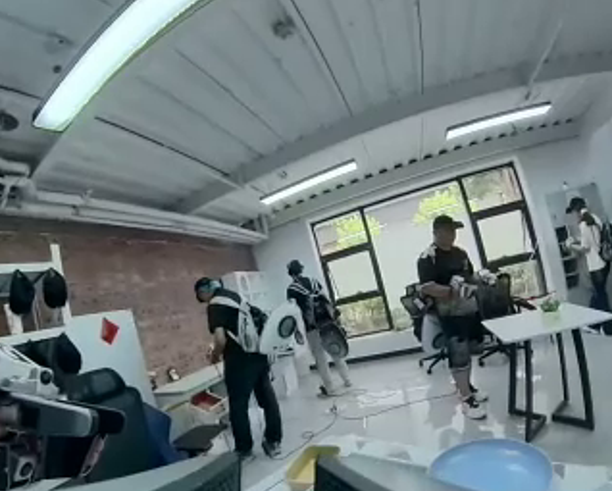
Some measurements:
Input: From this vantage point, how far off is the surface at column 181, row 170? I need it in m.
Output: 3.03 metres
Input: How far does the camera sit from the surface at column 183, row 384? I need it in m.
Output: 2.55 metres
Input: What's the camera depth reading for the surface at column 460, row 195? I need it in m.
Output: 4.48 metres
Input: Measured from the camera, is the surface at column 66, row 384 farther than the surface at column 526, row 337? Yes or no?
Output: no
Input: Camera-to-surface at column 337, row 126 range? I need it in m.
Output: 3.00 metres
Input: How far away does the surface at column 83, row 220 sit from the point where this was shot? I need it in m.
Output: 2.30 metres
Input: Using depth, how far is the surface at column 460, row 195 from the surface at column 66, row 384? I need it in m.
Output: 5.21 metres
